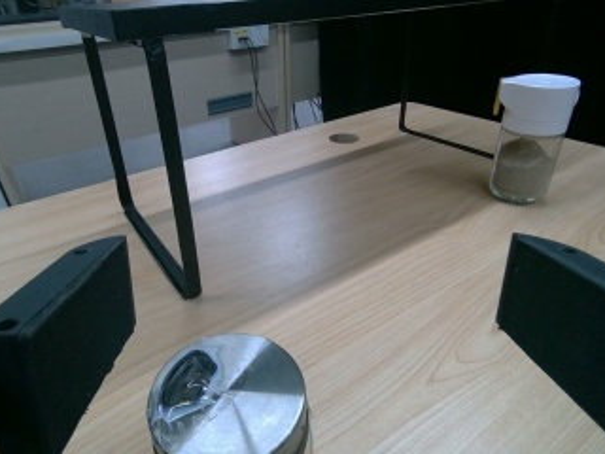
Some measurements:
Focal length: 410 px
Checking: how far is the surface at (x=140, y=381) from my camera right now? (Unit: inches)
Approximately 12.2 in.

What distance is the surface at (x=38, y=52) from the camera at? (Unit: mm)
Approximately 1372 mm.

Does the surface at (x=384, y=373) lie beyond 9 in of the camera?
Yep.

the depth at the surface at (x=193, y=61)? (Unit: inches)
Around 68.1 in.

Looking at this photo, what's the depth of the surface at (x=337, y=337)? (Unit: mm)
About 355 mm.

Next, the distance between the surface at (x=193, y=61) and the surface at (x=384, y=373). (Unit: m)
About 1.715 m apart.

